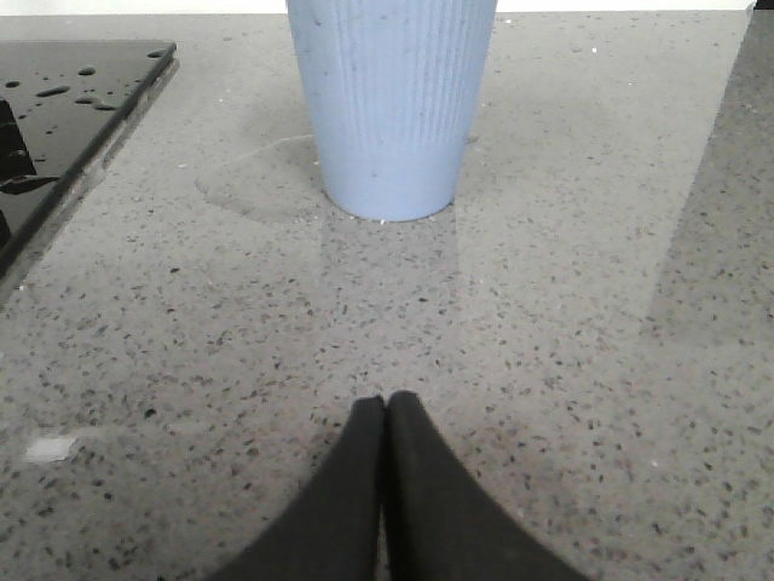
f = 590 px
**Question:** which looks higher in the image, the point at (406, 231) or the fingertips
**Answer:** The point at (406, 231).

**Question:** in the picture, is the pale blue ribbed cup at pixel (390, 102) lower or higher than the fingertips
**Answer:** Higher.

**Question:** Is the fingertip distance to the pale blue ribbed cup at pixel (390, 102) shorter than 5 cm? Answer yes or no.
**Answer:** No.

